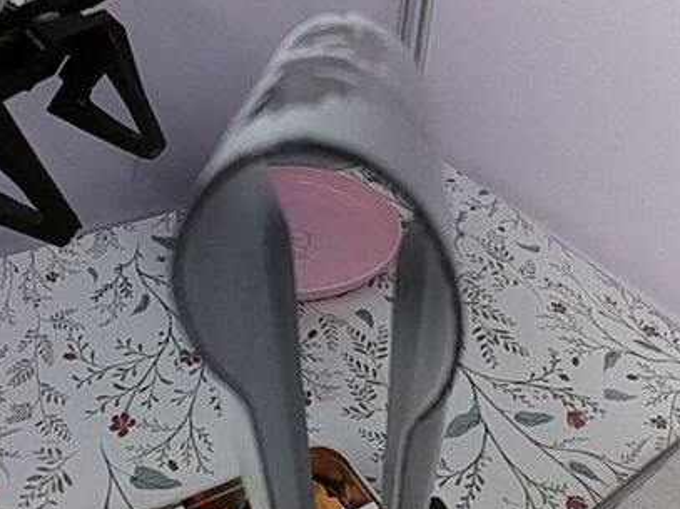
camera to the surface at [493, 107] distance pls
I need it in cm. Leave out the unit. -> 62.5
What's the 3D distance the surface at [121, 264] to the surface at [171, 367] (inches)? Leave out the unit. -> 5.4
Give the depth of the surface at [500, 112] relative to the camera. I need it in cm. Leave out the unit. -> 61.9
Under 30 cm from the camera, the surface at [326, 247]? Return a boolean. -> False
